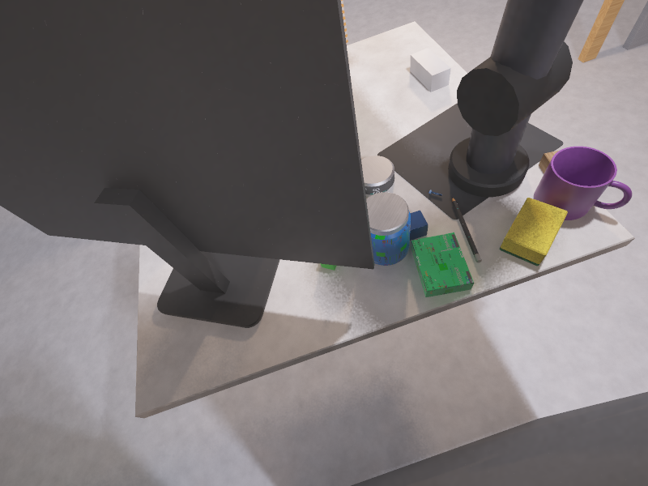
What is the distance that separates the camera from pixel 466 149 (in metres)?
0.672

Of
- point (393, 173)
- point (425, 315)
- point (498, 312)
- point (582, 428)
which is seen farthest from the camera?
point (498, 312)

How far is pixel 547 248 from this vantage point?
1.742 feet

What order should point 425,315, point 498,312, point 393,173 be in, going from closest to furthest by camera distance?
point 425,315 < point 393,173 < point 498,312

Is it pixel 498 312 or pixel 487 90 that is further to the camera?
pixel 498 312

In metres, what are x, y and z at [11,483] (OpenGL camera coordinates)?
(-1.282, -0.989, -1.383)

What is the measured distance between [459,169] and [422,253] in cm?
19.7

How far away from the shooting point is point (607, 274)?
1376 millimetres

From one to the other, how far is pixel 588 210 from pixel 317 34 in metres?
0.590

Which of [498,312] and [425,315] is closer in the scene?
[425,315]

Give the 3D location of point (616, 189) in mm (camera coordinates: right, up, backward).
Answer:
(1361, 247, -1566)

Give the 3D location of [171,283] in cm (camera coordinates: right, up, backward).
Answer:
(-30.3, -7.9, -66.8)

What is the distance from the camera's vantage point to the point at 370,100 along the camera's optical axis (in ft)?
2.828

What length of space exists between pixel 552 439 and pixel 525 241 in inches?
11.01

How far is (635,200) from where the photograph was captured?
1522 mm

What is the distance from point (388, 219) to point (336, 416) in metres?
1.039

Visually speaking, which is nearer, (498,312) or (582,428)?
(582,428)

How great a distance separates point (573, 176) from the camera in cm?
61.1

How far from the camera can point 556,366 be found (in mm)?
1241

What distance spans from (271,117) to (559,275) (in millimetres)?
1549

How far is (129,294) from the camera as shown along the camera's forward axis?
1.774m

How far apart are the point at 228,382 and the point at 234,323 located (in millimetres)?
97

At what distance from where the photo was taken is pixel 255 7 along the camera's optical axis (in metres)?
0.205
